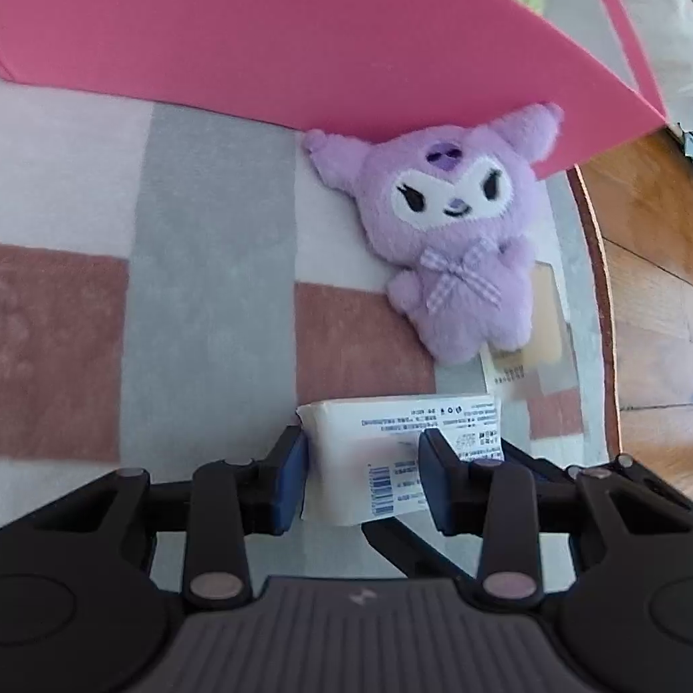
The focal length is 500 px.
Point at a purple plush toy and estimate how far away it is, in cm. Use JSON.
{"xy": [456, 234], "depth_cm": 19.0}
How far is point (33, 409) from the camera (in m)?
0.128
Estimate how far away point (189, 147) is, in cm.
17.7
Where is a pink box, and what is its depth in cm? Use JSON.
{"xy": [247, 14], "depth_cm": 13.3}
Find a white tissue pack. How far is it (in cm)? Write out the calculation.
Location: (393, 448)
Edge pixels: (396, 396), (406, 513)
Span in the image = √((406 − 396)² + (513 − 396)²) = 117 px
True span ≈ 3.8 cm
Depth = focal length × true span ÷ span in the image = 500 × 3.8 ÷ 117 = 16.2 cm
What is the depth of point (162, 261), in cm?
16.3
